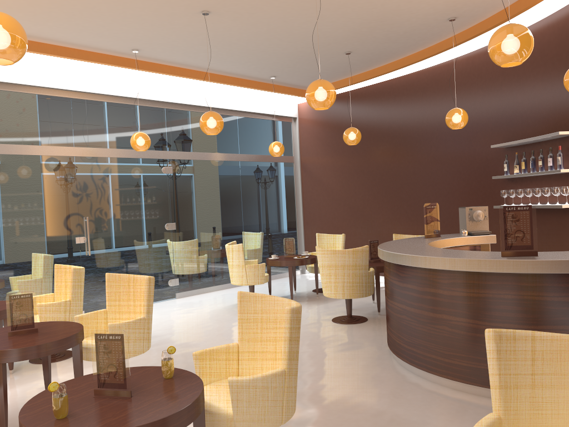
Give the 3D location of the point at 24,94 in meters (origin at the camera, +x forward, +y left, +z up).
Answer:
(7.13, 3.77, 1.72)

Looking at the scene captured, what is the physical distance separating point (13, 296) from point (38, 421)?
1951mm

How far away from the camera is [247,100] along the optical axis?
997 centimetres

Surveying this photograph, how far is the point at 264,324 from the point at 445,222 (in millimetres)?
5806

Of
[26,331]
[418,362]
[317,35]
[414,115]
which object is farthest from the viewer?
[414,115]

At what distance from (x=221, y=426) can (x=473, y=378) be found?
218 cm

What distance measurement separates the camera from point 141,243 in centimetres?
837

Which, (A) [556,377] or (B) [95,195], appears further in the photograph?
(B) [95,195]

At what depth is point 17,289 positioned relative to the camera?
7018mm

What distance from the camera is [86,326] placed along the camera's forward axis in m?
4.57

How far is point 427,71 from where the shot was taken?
8.46m

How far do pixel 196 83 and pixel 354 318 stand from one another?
5172 millimetres

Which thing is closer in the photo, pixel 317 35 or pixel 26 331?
pixel 26 331

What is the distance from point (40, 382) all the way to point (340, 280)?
3.49 meters

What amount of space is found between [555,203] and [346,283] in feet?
9.41

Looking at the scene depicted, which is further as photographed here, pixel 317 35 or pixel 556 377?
pixel 317 35

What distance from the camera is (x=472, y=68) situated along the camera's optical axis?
7.65m

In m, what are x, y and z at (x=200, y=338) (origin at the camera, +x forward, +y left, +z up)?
(6.04, 1.03, -1.54)

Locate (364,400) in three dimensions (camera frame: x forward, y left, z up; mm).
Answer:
(3938, -637, -1490)

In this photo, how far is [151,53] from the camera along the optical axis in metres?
7.55

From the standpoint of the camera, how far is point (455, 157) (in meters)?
8.05

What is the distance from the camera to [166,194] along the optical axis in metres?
8.73

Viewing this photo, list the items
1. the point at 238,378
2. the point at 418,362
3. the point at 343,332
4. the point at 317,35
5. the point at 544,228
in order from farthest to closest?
1. the point at 317,35
2. the point at 544,228
3. the point at 343,332
4. the point at 418,362
5. the point at 238,378
